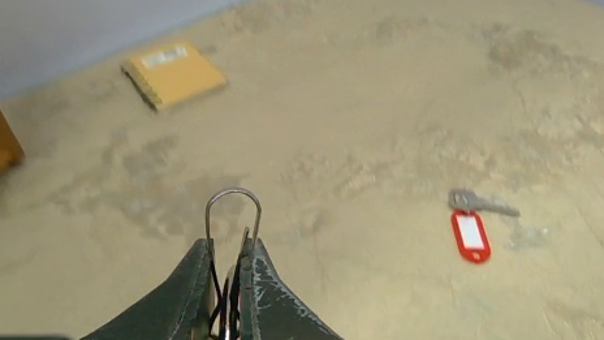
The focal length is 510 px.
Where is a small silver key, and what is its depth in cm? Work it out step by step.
Position in the image: (461, 198)
Edges: (448, 198), (506, 205)
Apparent size = √((506 − 448)² + (205 − 198)²) = 58 px
Real size ≈ 4.5 cm
Depth = focal length × real size / apparent size = 510 × 4.5 / 58 = 39.6 cm
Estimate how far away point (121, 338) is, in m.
0.076
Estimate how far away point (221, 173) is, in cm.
45.0
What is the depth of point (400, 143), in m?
0.456
